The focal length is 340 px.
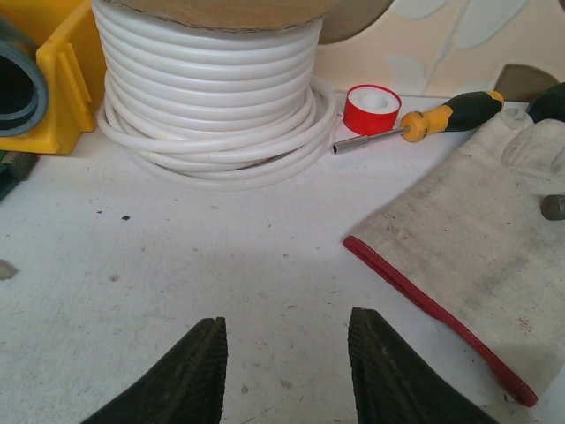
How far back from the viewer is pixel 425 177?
27.1 centimetres

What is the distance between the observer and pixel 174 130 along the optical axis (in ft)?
0.78

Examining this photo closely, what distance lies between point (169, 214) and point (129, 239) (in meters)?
0.03

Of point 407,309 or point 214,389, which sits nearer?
point 214,389

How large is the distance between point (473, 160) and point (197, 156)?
217 millimetres

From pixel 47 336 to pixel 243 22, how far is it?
7.79 inches

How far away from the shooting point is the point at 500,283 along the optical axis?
7.89 inches

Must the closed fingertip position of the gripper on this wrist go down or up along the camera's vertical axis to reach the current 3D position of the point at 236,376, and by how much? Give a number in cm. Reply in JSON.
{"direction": "down", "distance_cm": 5.2}

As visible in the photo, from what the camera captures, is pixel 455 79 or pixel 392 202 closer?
pixel 392 202

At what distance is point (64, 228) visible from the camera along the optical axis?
227 millimetres

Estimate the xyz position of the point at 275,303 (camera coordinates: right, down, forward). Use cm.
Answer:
(-0.2, 5.5, 20.2)

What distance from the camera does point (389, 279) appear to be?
213mm

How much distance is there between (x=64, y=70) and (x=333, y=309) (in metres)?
0.24

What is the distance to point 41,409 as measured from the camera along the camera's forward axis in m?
0.16

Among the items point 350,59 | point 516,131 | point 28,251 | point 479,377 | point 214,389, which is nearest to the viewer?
point 214,389

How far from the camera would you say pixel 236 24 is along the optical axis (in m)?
0.18

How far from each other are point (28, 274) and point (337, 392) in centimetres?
19.1

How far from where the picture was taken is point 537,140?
0.953ft

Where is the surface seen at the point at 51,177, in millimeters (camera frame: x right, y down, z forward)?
(-172, -25, 256)

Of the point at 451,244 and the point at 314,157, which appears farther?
the point at 314,157

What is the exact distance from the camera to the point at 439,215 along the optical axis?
24.1 cm

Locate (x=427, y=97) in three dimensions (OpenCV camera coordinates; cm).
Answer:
(17.5, -13.3, 40.2)

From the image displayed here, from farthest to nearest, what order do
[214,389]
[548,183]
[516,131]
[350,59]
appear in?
1. [350,59]
2. [516,131]
3. [548,183]
4. [214,389]

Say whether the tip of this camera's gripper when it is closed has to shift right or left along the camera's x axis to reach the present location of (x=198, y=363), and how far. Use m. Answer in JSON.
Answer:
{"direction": "left", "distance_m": 0.017}

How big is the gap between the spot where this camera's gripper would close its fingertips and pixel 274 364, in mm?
97

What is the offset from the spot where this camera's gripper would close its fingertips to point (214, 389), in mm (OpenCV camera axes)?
(-17, 9, -15)
